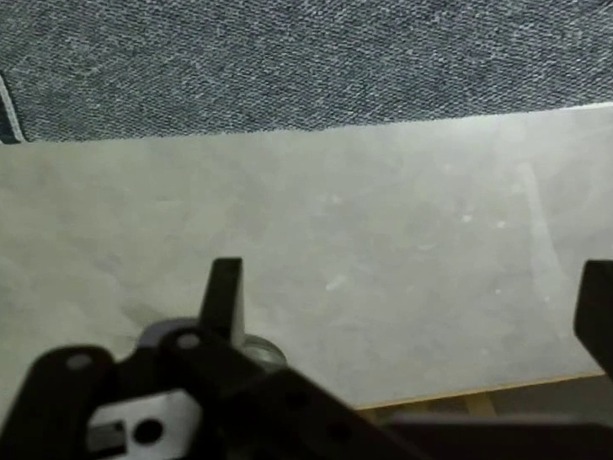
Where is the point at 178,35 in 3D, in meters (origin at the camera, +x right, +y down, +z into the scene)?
(-0.091, -0.138, 0.433)

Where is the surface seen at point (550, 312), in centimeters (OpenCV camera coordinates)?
(22.4, 7.6, 57.4)

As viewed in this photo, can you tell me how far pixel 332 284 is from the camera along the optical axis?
572 millimetres

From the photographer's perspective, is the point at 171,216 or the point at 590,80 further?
the point at 171,216

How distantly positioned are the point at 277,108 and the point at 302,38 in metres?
0.057

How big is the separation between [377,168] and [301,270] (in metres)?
0.123

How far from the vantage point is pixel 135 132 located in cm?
48.0

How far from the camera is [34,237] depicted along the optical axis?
0.566m

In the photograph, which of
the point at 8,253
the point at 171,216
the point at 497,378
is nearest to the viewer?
the point at 171,216

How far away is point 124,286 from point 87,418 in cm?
51.6

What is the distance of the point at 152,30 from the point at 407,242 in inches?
10.66

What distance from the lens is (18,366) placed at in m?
0.666

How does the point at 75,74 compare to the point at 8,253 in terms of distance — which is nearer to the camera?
the point at 75,74

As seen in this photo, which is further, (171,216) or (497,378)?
(497,378)

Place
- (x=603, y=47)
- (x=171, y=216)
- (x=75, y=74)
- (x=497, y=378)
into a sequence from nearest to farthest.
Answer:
(x=603, y=47) → (x=75, y=74) → (x=171, y=216) → (x=497, y=378)

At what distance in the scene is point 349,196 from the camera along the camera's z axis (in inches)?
20.38

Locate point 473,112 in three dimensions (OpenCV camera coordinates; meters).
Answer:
(0.121, -0.086, 0.448)

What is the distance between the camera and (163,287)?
1.929 ft

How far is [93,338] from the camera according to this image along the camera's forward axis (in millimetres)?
633

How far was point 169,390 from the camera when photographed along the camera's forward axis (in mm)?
113

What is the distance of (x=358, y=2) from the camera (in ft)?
1.370

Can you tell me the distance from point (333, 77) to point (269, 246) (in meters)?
0.174

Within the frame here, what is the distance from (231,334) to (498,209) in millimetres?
426
